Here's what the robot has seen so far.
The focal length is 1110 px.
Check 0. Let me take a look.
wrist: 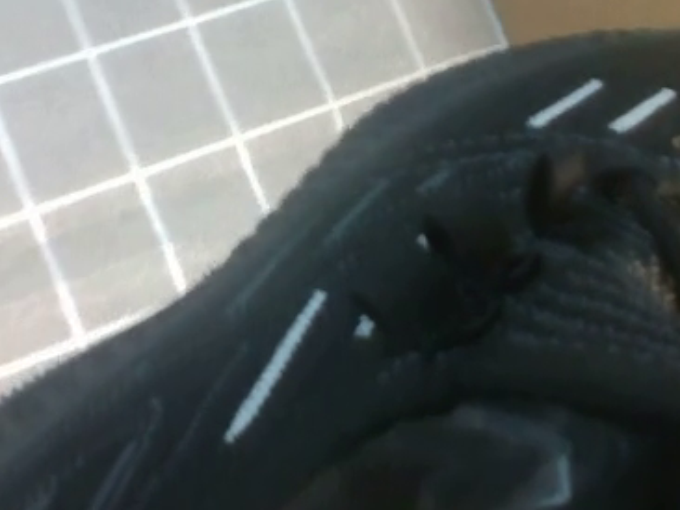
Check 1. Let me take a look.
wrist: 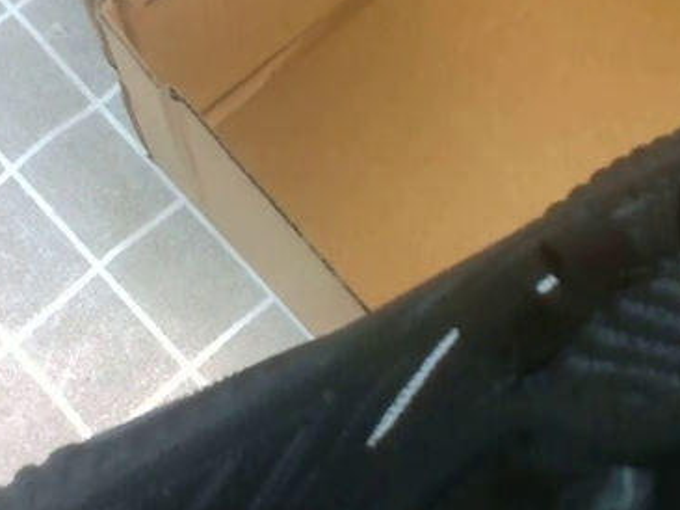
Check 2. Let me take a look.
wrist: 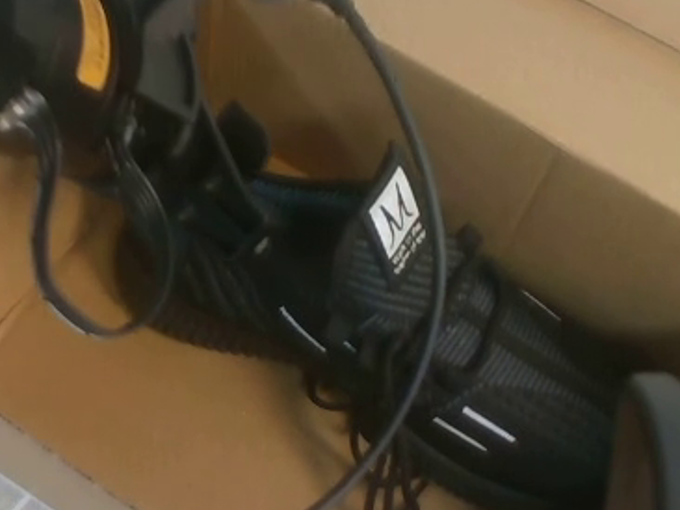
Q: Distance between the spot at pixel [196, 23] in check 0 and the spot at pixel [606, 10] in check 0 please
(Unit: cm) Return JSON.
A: {"result_cm": 14.9}
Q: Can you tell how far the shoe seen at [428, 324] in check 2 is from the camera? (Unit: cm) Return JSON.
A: {"result_cm": 45.9}
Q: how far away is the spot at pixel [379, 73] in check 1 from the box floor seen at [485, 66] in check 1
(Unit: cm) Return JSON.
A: {"result_cm": 3.9}
